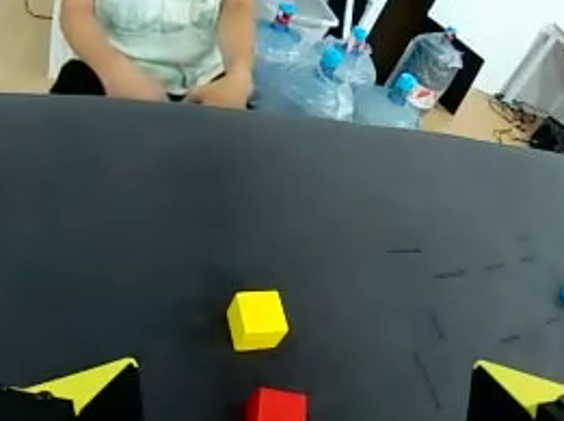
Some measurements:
**Not the length, the width: how wide is the yellow cube seen at (x=256, y=316)? [inches] Number only.**
1.4

**What's the length of the vector from the yellow cube seen at (x=256, y=316) to the red cube seen at (x=275, y=413)? [inches] Number only.**
2.6

**What distance separates the red cube seen at (x=275, y=413) from the camera? [inches] Number only.**
9.7

